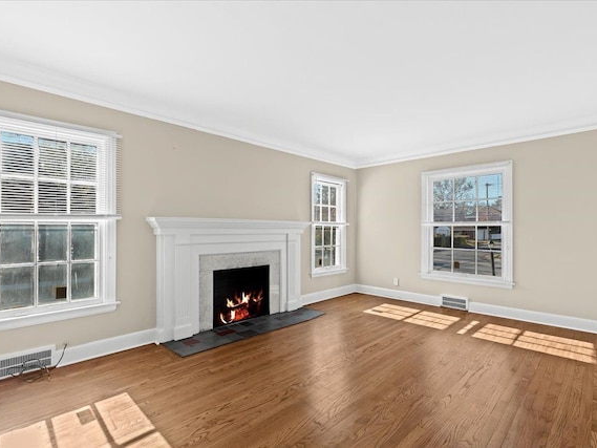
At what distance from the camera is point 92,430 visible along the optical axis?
2.17 metres

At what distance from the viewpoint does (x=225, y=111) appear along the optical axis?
3.89 m

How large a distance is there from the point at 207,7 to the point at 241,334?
3.30 m

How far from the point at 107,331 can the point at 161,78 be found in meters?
2.57

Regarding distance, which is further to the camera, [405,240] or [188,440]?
[405,240]

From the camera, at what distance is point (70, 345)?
318 centimetres

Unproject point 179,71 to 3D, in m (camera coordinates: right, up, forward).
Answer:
(-1.05, 1.36, 2.93)

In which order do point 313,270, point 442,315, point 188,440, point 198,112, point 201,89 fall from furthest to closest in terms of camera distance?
point 313,270 > point 442,315 > point 198,112 > point 201,89 > point 188,440

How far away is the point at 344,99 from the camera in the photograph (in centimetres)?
347

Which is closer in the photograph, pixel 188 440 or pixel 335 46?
pixel 188 440

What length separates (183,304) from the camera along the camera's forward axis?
3.84m

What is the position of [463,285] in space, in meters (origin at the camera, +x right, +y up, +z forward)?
(2.61, -0.98, 5.07)

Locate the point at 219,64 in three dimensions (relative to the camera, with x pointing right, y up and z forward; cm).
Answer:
(-67, 136, 278)

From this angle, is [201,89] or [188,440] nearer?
[188,440]

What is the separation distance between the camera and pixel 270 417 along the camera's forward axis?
7.49 ft

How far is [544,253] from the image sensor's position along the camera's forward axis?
4.33 meters

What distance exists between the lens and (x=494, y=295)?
188 inches

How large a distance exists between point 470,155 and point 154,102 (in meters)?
4.48

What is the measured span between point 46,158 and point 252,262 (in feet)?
8.32

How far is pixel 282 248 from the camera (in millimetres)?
4954

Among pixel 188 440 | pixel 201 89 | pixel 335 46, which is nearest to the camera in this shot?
pixel 188 440

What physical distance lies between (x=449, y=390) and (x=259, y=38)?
312 centimetres

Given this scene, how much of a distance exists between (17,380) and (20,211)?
4.74 ft
